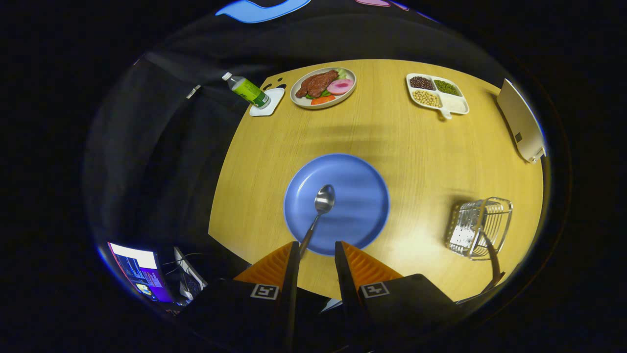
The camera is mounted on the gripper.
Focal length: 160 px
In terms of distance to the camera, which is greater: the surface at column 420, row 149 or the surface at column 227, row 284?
surface at column 420, row 149

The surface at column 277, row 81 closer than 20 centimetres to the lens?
no

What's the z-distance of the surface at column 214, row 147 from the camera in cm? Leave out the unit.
79.9

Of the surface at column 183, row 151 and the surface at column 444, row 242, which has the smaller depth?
surface at column 444, row 242

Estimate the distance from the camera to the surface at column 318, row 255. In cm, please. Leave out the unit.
28.2

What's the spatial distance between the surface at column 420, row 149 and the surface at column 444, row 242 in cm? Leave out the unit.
20.2

